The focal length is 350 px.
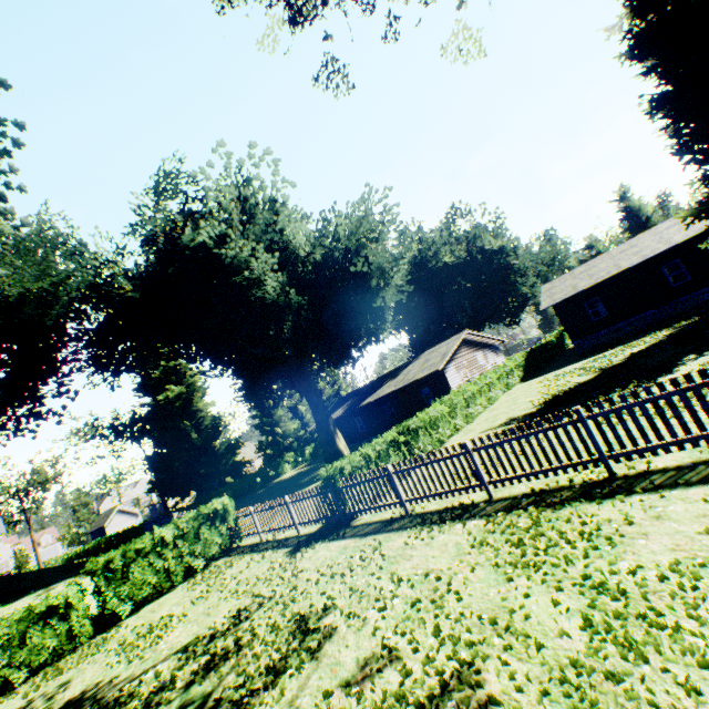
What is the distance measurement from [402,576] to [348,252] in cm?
2291

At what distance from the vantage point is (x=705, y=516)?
4590 mm

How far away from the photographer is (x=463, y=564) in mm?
6020

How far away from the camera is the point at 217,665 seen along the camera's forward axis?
20.9ft

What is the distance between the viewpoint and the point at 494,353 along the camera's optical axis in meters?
34.7

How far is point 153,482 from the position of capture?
1727 inches

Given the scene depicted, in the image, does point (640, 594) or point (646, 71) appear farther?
point (646, 71)

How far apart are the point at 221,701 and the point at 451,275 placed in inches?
1587

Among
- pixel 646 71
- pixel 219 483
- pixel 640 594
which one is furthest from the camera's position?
pixel 219 483

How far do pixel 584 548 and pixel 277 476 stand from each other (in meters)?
41.9

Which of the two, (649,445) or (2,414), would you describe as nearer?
(649,445)

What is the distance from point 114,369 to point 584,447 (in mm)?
27558

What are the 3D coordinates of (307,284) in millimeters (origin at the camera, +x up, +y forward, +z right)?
(5600, 28219, -3748)

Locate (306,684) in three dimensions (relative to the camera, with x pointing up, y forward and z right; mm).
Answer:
(-4503, 4844, -658)

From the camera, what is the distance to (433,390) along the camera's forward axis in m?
30.0

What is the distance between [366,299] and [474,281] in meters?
23.2

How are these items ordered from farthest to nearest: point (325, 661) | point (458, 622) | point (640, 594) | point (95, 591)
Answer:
1. point (95, 591)
2. point (325, 661)
3. point (458, 622)
4. point (640, 594)

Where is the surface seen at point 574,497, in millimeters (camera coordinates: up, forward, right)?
(-2651, 6551, 4064)

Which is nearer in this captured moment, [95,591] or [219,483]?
[95,591]

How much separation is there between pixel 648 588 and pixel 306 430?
4945cm

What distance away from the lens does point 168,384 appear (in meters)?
45.7

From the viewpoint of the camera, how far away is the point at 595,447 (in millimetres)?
6836

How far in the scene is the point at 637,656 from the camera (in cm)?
319
